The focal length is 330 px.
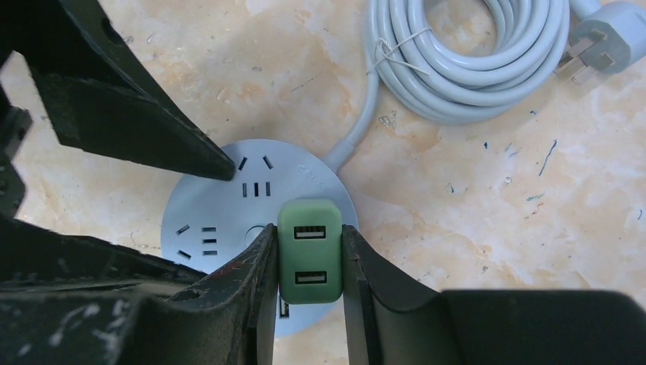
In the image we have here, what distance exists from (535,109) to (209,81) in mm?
203

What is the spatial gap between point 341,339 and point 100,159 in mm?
190

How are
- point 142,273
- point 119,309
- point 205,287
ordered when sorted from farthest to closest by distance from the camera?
point 142,273
point 205,287
point 119,309

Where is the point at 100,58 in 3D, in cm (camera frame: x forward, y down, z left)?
(10.8, -4.2, 7.4)

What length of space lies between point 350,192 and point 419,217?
4.5 cm

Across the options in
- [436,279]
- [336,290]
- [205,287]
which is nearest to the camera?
[205,287]

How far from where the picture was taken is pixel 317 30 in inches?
8.03

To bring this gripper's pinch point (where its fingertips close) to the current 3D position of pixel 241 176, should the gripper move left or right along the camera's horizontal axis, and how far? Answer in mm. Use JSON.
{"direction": "left", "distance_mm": 40}

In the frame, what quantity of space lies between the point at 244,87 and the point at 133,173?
0.09 metres

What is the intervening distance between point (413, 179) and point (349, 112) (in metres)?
0.06

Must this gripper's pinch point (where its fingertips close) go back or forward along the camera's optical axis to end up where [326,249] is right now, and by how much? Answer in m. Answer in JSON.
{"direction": "back", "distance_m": 0.020}

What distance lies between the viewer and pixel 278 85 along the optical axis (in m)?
0.20

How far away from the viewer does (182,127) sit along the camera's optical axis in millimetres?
139

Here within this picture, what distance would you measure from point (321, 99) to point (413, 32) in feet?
0.21

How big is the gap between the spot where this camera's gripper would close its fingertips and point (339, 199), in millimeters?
31

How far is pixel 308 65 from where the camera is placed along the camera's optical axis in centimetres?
20.4

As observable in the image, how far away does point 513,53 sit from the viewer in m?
0.17

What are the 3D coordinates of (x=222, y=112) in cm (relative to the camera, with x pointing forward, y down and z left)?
(20.6, -4.5, 6.3)

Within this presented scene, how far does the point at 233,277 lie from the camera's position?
8.5 cm

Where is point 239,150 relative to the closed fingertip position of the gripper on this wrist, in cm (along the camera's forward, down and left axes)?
(2.6, -3.9, 4.0)

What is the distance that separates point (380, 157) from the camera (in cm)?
20.3

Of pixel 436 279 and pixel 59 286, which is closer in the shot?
pixel 59 286

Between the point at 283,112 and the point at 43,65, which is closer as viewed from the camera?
the point at 43,65

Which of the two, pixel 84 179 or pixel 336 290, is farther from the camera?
pixel 84 179

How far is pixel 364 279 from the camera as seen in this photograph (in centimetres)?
8.3

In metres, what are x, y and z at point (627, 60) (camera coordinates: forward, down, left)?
(0.176, -0.067, -0.164)

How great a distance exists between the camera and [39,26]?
0.325ft
